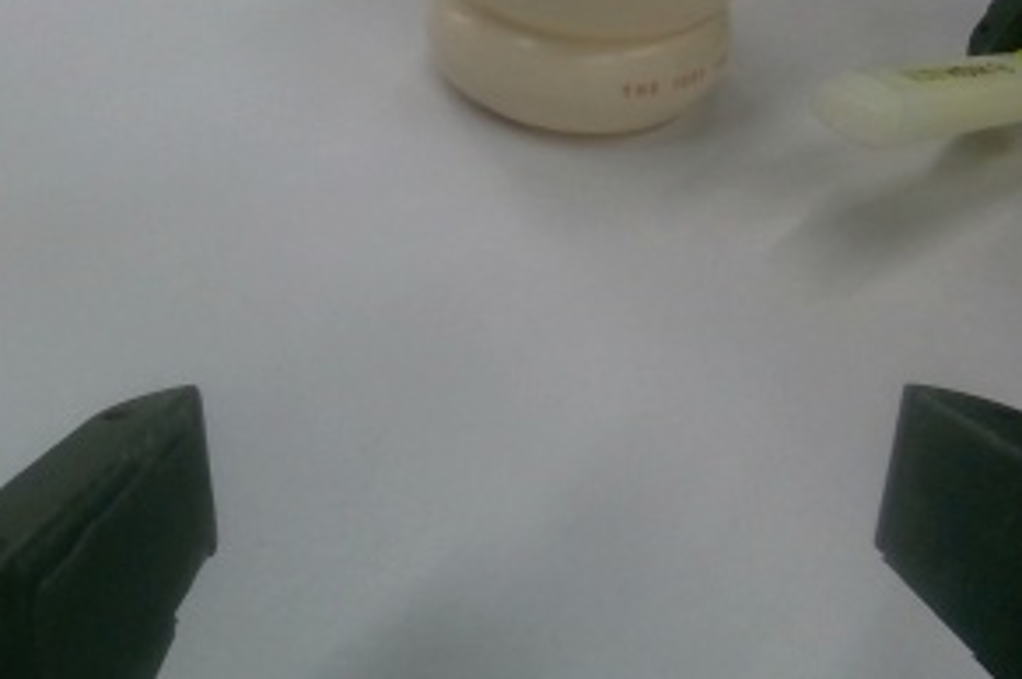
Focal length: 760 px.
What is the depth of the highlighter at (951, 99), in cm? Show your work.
Physical size ≈ 1.9 cm
Edge pixels: (946, 64), (957, 134)
Size in pixels = √((957 − 946)² + (134 − 64)²) = 71 px
Depth = focal length × physical size / size in pixels = 760 × 1.9 / 71 = 20.3 cm
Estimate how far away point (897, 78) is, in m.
0.196
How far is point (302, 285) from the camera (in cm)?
19.7
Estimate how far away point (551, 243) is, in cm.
21.4
